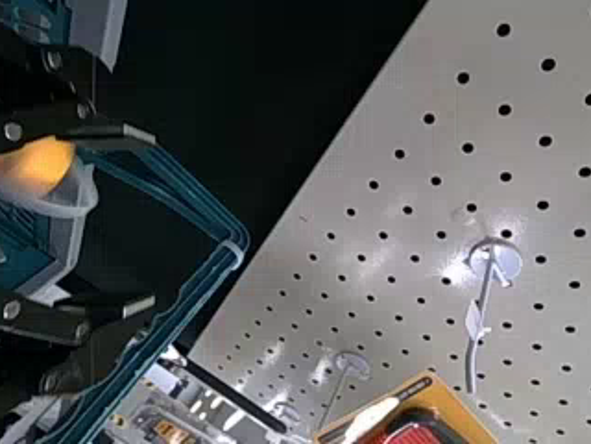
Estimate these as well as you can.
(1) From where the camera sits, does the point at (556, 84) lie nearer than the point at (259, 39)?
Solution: Yes
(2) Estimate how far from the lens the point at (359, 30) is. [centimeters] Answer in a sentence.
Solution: Relative to the camera, the point at (359, 30) sits at a depth of 26 centimetres.
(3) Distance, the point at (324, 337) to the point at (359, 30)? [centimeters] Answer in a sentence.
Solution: From the point at (324, 337) to the point at (359, 30) it is 27 centimetres.
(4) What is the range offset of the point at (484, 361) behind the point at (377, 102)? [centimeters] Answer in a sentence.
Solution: The depth gap between the point at (377, 102) and the farther point at (484, 361) is 8 centimetres.
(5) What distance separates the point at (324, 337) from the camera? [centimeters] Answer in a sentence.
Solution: The camera sees the point at (324, 337) at a depth of 39 centimetres.
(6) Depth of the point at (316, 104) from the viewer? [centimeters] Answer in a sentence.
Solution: The distance from the camera to the point at (316, 104) is 30 centimetres.
